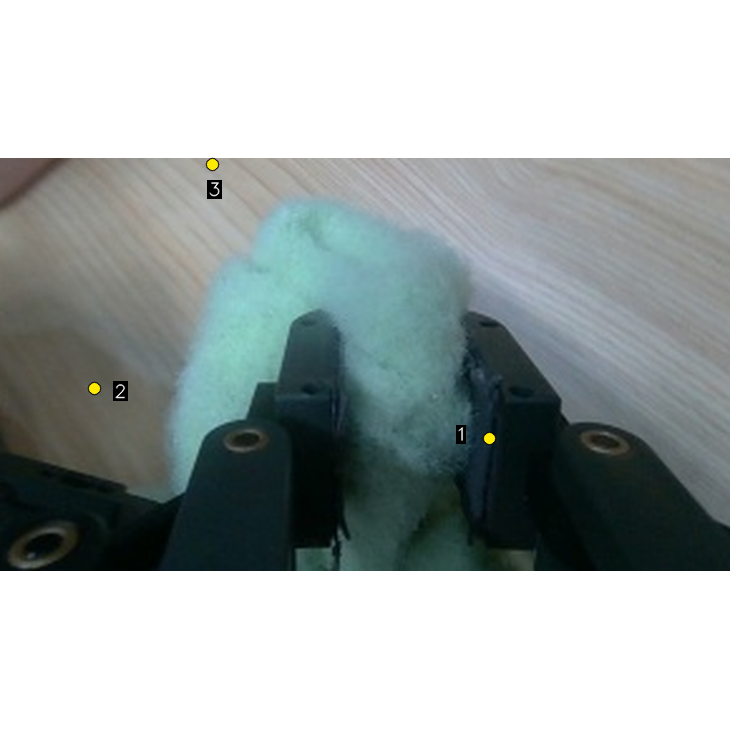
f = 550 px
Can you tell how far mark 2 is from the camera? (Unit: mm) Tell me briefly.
The camera is 173 mm from mark 2.

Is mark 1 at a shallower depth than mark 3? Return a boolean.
true

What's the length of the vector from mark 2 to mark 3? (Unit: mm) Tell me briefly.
Around 92 mm.

